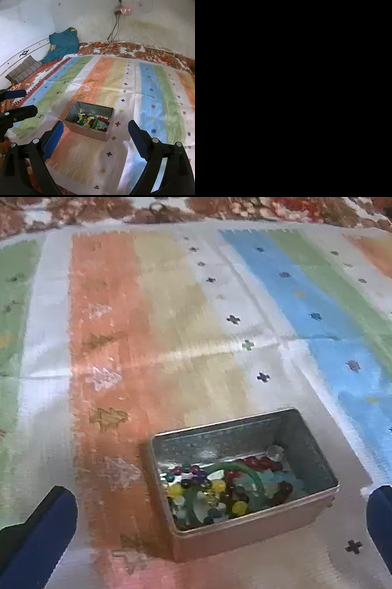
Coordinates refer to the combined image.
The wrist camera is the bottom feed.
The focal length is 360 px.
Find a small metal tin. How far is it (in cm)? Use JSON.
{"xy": [301, 441], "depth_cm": 32.5}
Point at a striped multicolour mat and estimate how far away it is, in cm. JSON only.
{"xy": [215, 332], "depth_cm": 48.8}
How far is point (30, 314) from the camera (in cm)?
47.0
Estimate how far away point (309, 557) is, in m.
0.291
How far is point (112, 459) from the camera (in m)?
0.338
